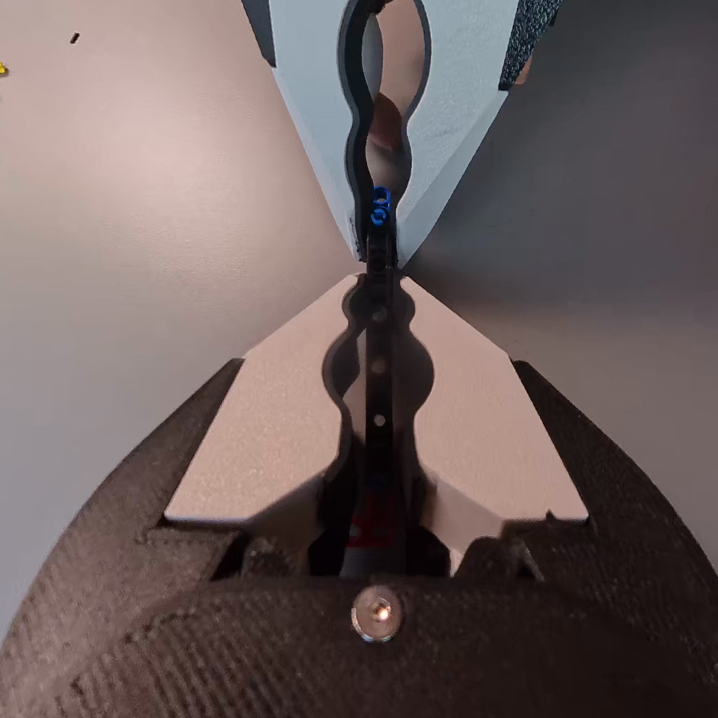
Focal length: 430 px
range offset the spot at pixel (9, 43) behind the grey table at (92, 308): 1.4 inches
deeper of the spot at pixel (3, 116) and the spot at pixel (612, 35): the spot at pixel (3, 116)
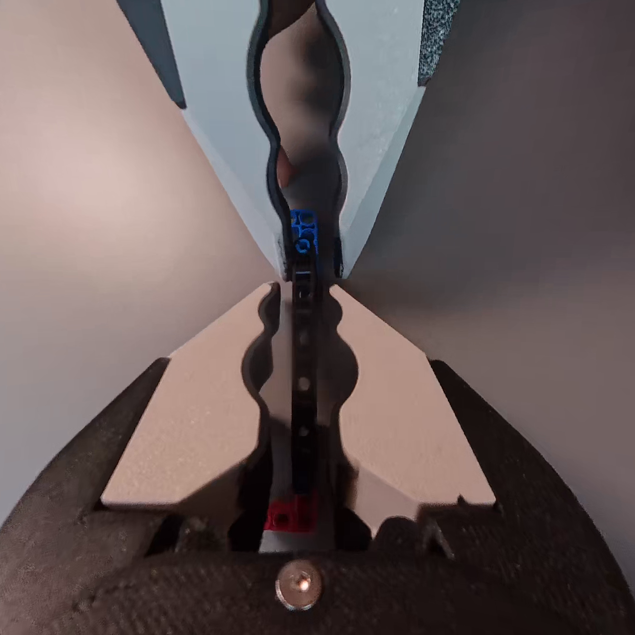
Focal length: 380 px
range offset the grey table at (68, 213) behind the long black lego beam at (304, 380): 1.8 inches
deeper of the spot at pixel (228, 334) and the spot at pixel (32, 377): the spot at pixel (32, 377)
